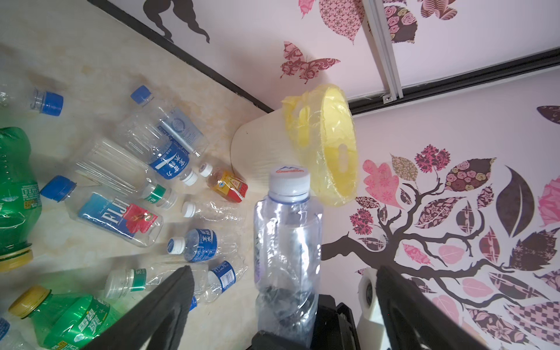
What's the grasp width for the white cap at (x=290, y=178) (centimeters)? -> 3.0 cm
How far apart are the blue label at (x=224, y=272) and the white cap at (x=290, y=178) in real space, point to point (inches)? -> 16.7 in
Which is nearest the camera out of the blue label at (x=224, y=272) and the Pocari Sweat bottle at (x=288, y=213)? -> the Pocari Sweat bottle
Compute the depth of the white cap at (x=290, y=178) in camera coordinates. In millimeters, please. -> 139 mm
